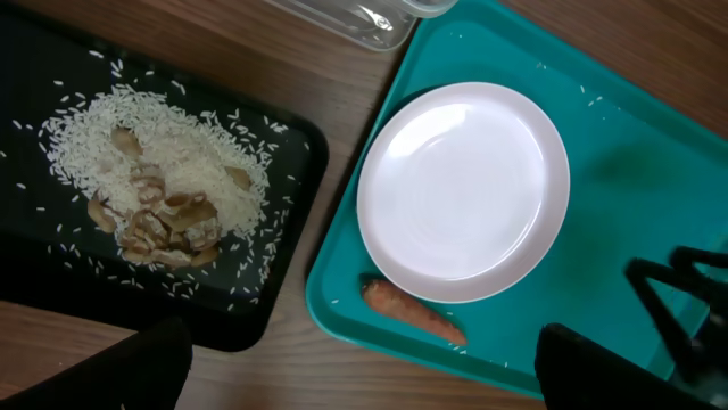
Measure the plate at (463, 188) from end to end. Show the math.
Physical size ≈ 19.1 cm
Opposite edges: (464, 82), (464, 302)
Size in the image = 302 - 82 = 220 px
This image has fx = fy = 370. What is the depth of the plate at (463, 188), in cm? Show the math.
Distance from the camera = focal length * physical size / size in the image = 370 * 19.1 / 220 = 32.1 cm
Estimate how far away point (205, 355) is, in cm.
32.3
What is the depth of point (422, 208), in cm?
32.0
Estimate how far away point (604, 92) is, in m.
0.323
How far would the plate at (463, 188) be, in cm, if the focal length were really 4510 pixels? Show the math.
Distance from the camera = focal length * physical size / size in the image = 4510 * 19.1 / 220 = 391.6 cm
